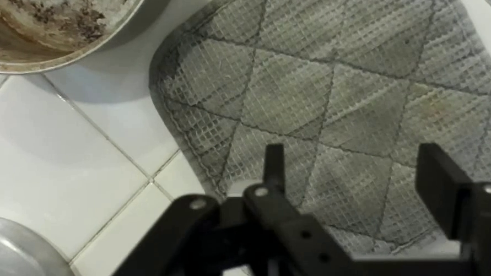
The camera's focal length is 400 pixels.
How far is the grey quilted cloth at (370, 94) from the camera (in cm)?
24.4
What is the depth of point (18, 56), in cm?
22.5
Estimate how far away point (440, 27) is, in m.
0.24
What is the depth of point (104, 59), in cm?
25.8
